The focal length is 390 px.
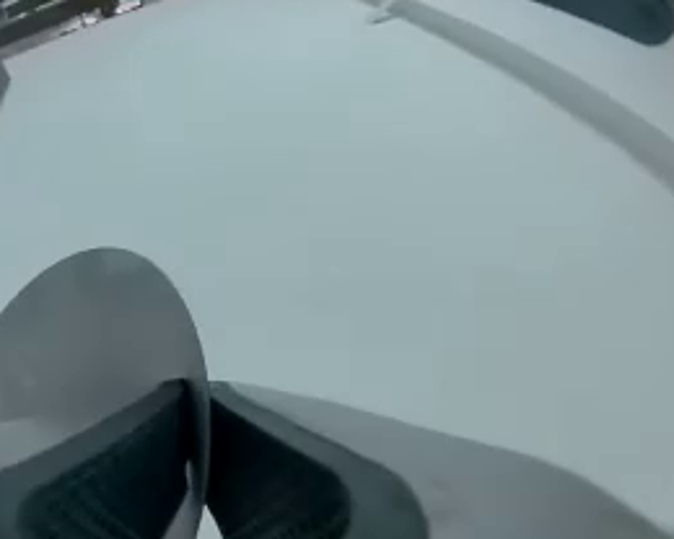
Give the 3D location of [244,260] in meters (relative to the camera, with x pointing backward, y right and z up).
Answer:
(-0.542, -0.126, 0.011)

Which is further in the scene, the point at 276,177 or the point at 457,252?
the point at 276,177

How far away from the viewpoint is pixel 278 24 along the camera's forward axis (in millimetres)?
1079

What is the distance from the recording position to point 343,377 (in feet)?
1.490

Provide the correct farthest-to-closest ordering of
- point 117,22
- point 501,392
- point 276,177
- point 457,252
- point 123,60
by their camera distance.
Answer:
point 117,22 > point 123,60 > point 276,177 > point 457,252 > point 501,392

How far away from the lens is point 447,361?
0.468 meters

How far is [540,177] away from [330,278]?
396 millimetres

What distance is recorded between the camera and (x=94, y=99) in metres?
0.835

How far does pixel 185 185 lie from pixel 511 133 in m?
0.605

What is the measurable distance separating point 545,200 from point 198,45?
101.5 cm

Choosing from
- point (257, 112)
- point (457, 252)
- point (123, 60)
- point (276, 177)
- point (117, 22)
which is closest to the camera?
point (457, 252)

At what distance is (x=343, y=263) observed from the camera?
545 mm

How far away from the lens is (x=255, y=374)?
44.8cm

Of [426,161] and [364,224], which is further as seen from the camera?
[426,161]

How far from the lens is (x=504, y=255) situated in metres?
0.556

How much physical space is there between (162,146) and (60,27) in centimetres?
250.2

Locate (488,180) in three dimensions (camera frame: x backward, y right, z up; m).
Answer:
(-0.642, 0.248, 0.135)

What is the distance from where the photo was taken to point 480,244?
0.567m

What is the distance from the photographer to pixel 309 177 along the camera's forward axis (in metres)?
0.644

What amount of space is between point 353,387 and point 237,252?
0.243 metres

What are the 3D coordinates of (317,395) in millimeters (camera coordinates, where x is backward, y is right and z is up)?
(-441, -17, -138)

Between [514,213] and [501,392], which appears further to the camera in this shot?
[514,213]

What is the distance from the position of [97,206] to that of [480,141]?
703 millimetres
